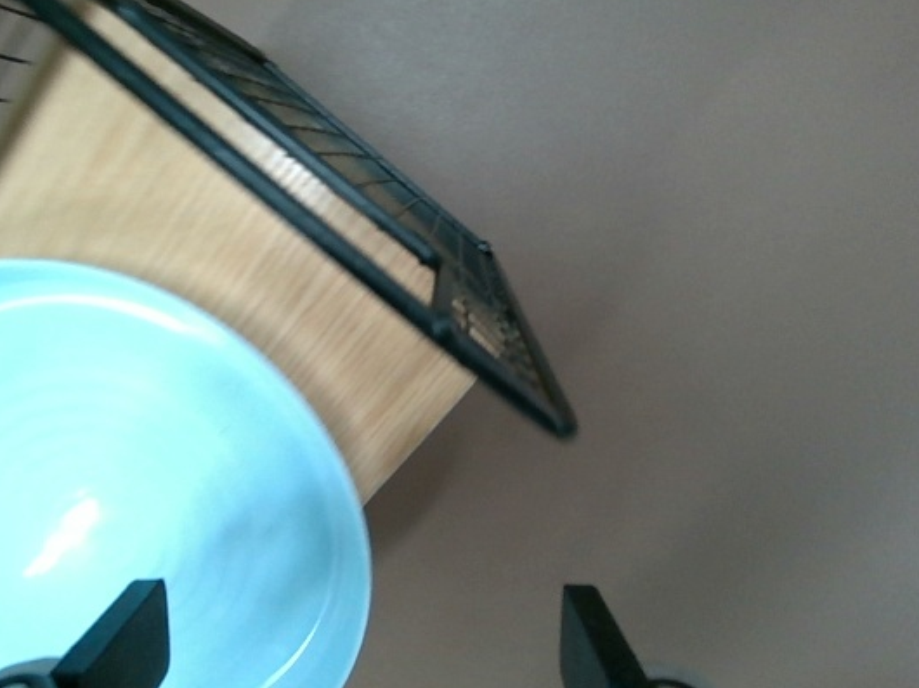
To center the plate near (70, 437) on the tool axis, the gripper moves 8.8 cm left and 3.4 cm up.
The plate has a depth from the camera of 19.1 cm.
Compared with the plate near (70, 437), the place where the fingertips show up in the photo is lower.
